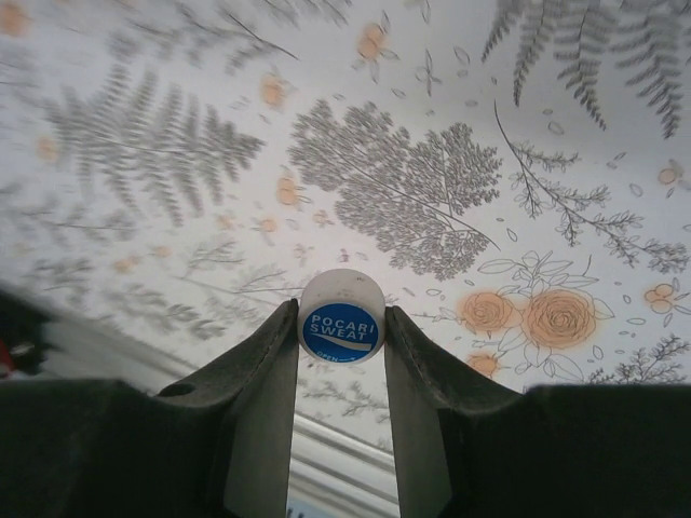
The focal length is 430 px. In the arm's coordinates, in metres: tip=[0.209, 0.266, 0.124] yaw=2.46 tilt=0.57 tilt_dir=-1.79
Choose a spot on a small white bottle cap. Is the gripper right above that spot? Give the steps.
Small white bottle cap: pixel (341, 302)
Going straight down, the gripper lands at: (342, 311)
Error right in the image ≈ 0.005 m
Error up in the image ≈ 0.012 m
Image right, in the arm's axes = (cos(yaw), sin(yaw)) = (cos(2.46), sin(2.46)) = (-0.777, 0.630)
Image up, in the arm's axes = (-sin(yaw), cos(yaw)) = (-0.630, -0.777)
Move = error right * image right + error up * image up = 0.005 * (-0.777, 0.630) + 0.012 * (-0.630, -0.777) = (-0.011, -0.006) m
Target = tip + move = (0.209, 0.266) + (-0.011, -0.006) = (0.198, 0.260) m
Length of the move = sqrt((-0.011)^2 + (-0.006)^2) = 0.013 m
Lined up (within 0.02 m)? 0.013 < 0.02, so yes
